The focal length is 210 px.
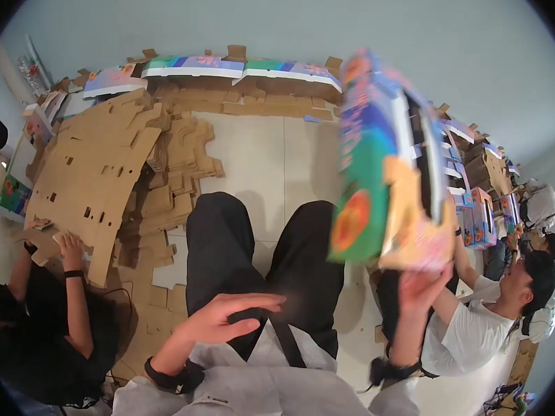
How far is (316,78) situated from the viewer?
2.603ft

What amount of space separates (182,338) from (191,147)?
76.5cm

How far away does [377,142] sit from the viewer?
9.91 inches

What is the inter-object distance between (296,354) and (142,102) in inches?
40.80

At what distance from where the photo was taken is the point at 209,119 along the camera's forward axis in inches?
36.90

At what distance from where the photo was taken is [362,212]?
0.814 ft

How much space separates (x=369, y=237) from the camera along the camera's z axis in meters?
0.224

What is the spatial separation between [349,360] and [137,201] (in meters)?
1.021

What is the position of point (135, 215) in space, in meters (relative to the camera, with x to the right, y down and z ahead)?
(-0.554, 0.031, 0.694)

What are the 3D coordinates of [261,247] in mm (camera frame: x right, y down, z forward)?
(-61, 151, 803)

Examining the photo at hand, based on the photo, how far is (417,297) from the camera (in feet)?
1.021

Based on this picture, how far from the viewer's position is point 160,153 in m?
0.713

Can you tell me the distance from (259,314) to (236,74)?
88.8cm

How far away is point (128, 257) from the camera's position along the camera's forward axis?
0.683 meters

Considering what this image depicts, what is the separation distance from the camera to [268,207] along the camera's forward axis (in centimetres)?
87.2

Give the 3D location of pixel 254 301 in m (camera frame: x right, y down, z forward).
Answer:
(-0.030, 0.124, 0.260)
